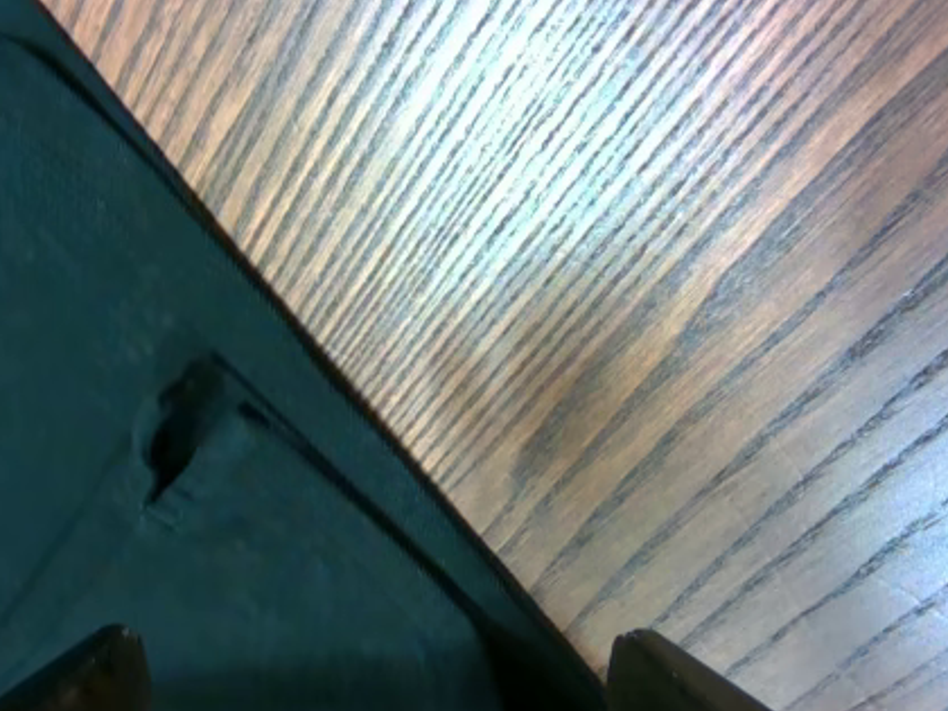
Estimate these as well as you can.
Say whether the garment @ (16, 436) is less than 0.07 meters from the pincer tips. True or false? false
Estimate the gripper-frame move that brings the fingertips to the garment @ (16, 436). 0.108 meters to the left; 0.030 meters down; 0.121 meters forward
